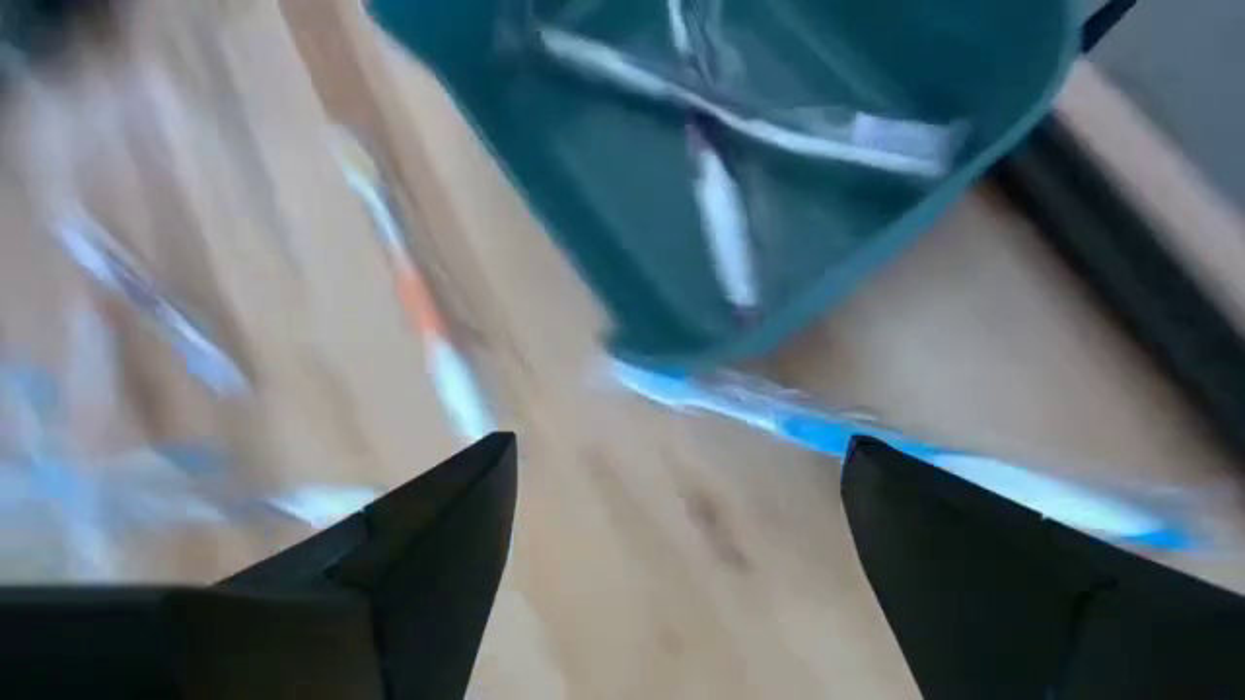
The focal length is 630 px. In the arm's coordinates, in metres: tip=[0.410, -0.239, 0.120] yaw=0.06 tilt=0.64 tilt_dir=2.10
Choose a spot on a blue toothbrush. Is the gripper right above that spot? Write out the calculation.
Blue toothbrush: pixel (818, 428)
Spot straight below the gripper: (763, 472)
Gap right in the picture ~ 0.020 m
Gap up in the picture ~ 0.016 m
Picture right, in the arm's axes = (cos(yaw), sin(yaw)) = (cos(0.06), sin(0.06)) = (0.998, 0.060)
Picture up, in the arm's axes = (-sin(yaw), cos(yaw)) = (-0.060, 0.998)
Move = gap right * picture right + gap up * picture up = 0.020 * (0.998, 0.060) + 0.016 * (-0.060, 0.998) = (0.019, 0.017) m
Goal = tip + move = (0.410, -0.239) + (0.019, 0.017) = (0.429, -0.222) m
Distance to move = sqrt(0.019**2 + 0.017**2) = 0.025 m
Lined up (within 0.02 m)? 0.025 >= 0.02, so no
